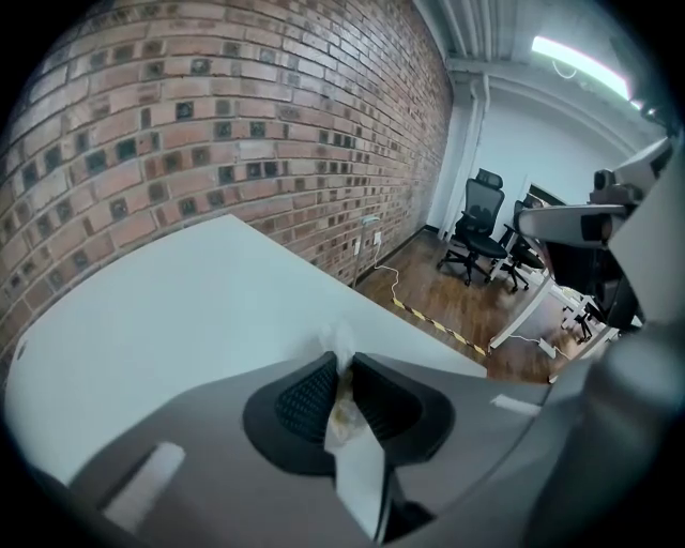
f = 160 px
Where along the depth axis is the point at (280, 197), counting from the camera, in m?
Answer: It's roughly 0.500 metres from the lens.
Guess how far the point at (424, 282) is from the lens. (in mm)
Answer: Around 1455 millimetres.
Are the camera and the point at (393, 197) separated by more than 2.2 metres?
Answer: no
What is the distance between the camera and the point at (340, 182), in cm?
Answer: Maybe 68.1 centimetres.
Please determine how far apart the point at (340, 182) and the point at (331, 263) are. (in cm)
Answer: Approximately 43.7 centimetres.
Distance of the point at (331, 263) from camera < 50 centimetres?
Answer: no
